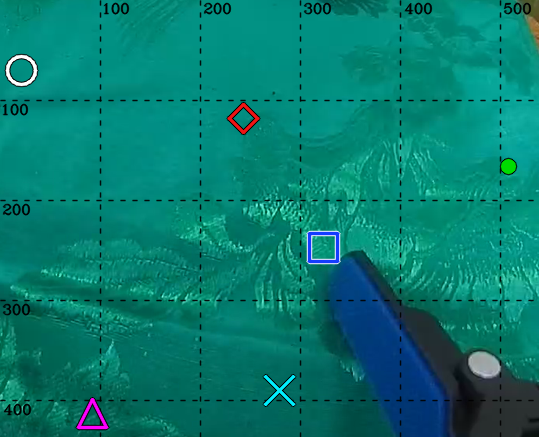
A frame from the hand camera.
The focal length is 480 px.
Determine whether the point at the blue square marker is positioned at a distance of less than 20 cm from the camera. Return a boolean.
True

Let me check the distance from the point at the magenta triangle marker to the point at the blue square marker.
6.8 cm.

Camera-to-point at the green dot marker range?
14.8 cm.

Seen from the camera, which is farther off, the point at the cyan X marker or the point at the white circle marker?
The point at the white circle marker.

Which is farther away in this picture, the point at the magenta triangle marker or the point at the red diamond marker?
The point at the red diamond marker.

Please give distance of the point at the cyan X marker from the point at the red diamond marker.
7.7 cm.

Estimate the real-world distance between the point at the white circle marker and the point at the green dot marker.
16.3 cm.

